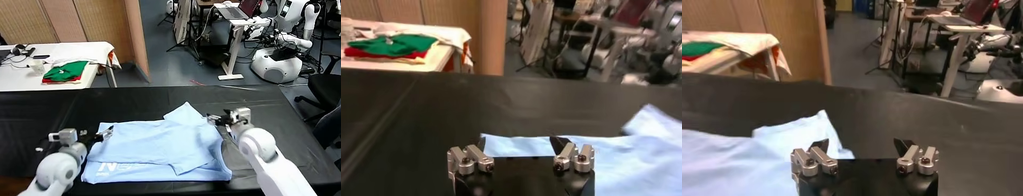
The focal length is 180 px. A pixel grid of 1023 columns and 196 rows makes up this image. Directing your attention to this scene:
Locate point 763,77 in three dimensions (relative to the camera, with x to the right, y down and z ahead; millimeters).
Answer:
(-637, -168, 1238)

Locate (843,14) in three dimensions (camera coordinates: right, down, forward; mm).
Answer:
(-365, -3210, 6477)

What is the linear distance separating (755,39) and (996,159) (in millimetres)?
1185

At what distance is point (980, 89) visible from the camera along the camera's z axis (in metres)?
1.642

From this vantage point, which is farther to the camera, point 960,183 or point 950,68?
point 950,68

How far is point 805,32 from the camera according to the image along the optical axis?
1790mm

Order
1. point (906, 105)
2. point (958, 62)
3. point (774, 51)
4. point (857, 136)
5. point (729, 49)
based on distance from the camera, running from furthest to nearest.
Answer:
1. point (958, 62)
2. point (774, 51)
3. point (729, 49)
4. point (906, 105)
5. point (857, 136)

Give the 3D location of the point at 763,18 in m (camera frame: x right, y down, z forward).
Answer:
(-0.831, -0.761, 1.608)

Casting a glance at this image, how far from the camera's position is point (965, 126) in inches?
15.49

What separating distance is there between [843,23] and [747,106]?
5.201 metres

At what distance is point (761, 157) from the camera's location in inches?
12.78

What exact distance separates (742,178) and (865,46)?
11.351ft

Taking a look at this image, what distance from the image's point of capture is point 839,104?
468 mm

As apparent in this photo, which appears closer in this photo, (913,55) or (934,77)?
(934,77)

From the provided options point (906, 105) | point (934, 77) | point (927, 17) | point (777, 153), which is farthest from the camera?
point (934, 77)

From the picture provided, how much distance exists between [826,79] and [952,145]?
1.439 metres

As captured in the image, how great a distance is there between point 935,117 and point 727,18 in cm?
231.2

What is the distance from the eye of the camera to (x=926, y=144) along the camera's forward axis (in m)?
0.353

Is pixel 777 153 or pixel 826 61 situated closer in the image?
pixel 777 153

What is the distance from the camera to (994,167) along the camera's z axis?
1.012 ft

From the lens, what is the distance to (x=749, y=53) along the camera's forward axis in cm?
90.7

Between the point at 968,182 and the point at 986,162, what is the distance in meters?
0.064

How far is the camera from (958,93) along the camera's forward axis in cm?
200.2
